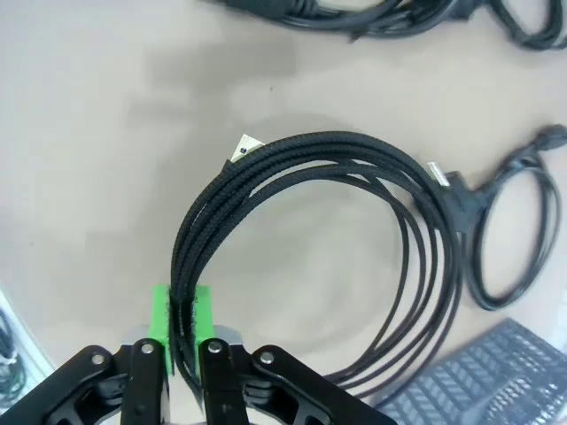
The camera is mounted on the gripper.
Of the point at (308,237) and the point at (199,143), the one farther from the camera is the point at (308,237).
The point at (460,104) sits 19.1 cm from the camera.
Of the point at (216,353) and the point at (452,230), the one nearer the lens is the point at (216,353).
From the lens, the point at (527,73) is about 19.3 cm away.
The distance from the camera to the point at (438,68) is 17.9 cm.
